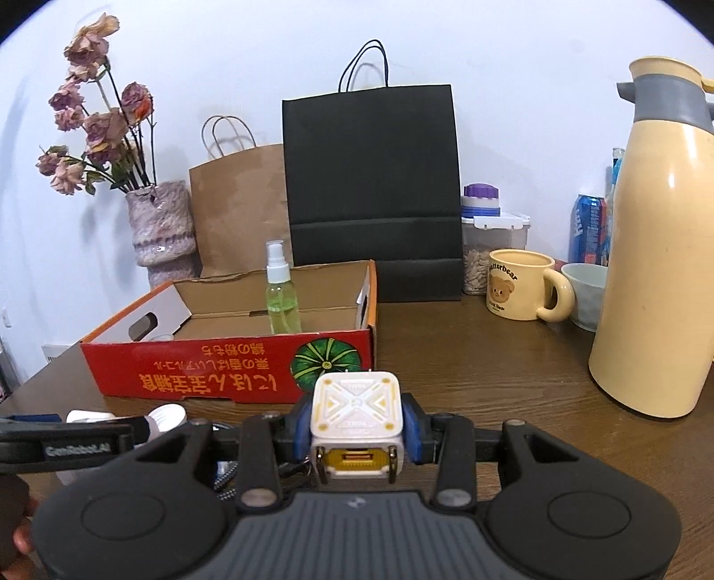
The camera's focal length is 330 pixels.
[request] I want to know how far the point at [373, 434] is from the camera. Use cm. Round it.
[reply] 11cm.
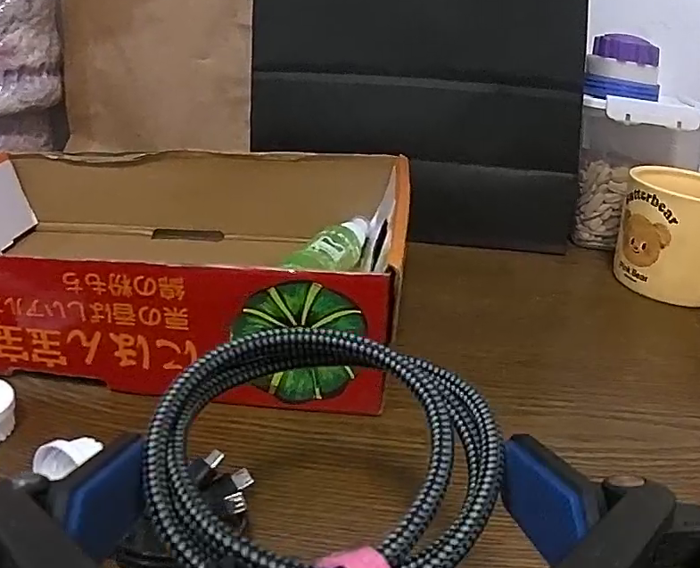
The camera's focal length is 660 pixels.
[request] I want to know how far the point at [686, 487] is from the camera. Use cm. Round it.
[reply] 25cm.
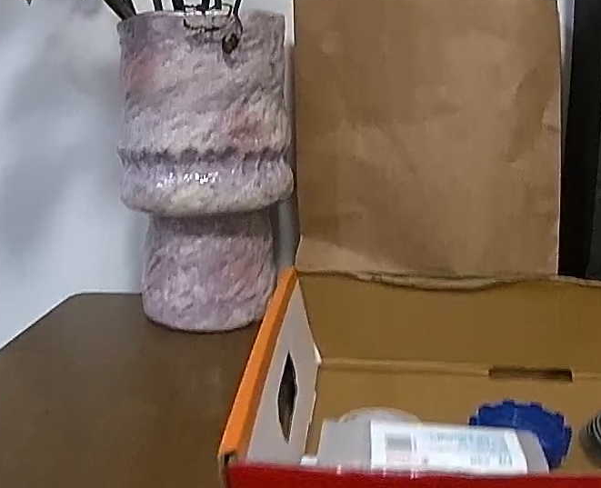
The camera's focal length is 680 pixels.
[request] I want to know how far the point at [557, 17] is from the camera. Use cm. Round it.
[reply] 48cm.
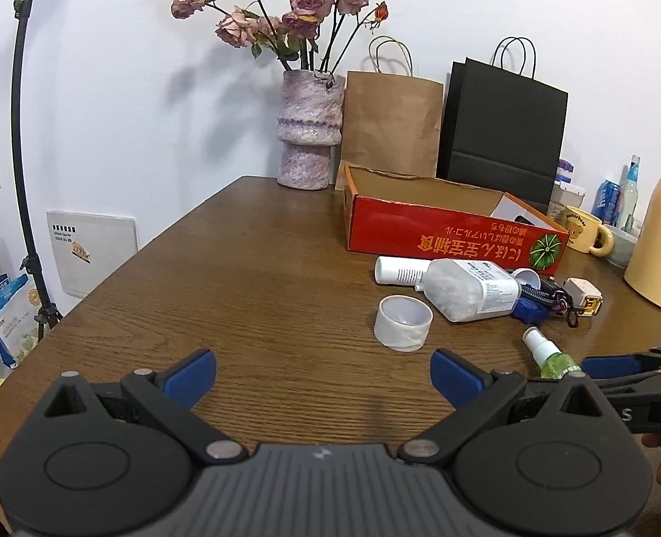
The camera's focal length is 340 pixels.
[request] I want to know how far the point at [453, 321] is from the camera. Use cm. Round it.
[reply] 29cm.
